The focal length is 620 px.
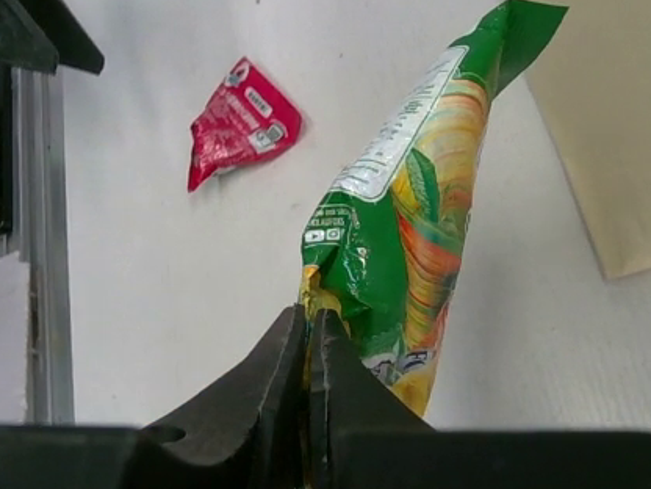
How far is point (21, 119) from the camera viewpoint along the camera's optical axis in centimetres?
59.2

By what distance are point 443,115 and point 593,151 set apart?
0.712 feet

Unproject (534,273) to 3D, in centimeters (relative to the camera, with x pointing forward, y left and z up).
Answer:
(36.9, -12.7, -1.8)

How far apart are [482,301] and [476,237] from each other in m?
0.04

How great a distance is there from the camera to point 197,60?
1.743 ft

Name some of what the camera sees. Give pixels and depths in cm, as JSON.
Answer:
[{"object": "green pouch", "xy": [420, 224], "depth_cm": 15.4}, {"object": "small red packet", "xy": [243, 121], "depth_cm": 47.9}]

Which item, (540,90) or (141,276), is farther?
(141,276)

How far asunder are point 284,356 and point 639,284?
30.0 cm

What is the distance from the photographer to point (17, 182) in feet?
1.85

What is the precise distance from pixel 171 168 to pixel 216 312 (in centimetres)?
13.5

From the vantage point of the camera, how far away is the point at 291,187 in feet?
1.49

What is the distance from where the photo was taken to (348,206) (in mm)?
149

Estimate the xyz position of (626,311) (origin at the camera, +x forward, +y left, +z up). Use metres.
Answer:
(0.343, -0.171, -0.038)

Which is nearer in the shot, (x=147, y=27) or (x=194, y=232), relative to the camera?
(x=194, y=232)

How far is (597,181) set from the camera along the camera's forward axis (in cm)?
34.9

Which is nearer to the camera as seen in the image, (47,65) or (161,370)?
(47,65)

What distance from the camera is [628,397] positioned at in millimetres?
328

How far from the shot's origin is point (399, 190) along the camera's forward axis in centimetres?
15.2
